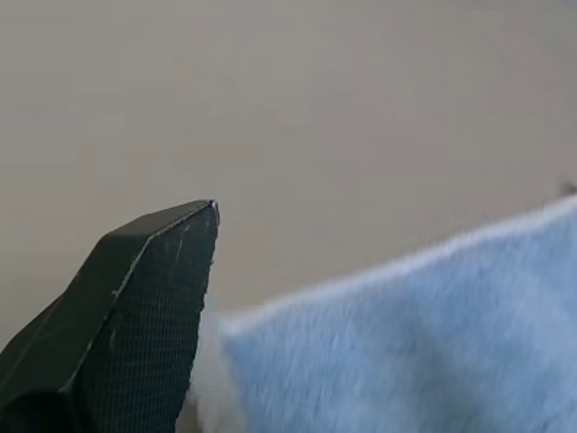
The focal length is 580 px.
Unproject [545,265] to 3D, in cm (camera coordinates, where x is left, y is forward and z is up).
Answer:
(-9.7, 20.8, -1.9)

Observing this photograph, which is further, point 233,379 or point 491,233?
point 491,233

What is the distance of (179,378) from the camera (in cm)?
8.7

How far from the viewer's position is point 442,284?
182 mm

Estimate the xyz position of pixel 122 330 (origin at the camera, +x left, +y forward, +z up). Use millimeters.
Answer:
(19, 69, -13)

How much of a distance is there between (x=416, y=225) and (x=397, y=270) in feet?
0.119

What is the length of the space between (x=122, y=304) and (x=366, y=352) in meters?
0.095

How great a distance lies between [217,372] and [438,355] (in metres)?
0.061

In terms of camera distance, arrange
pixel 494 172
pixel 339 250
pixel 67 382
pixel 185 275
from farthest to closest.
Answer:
pixel 494 172 → pixel 339 250 → pixel 185 275 → pixel 67 382

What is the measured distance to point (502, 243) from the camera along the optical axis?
0.210 meters

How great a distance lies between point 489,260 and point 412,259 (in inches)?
1.25

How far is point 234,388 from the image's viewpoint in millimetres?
135

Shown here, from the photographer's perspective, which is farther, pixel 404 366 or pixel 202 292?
pixel 404 366

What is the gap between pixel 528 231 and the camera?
222mm

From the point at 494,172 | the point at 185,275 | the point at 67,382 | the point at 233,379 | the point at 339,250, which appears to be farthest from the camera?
the point at 494,172

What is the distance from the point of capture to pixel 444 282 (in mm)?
183

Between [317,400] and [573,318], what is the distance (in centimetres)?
10.4

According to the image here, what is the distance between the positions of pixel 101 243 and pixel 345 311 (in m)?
0.094

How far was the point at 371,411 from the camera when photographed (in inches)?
5.47

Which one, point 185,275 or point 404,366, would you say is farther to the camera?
point 404,366

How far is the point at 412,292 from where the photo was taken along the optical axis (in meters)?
0.176

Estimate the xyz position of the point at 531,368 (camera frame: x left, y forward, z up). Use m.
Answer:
(-0.072, 0.165, -0.045)

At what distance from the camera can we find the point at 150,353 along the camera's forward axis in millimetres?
77
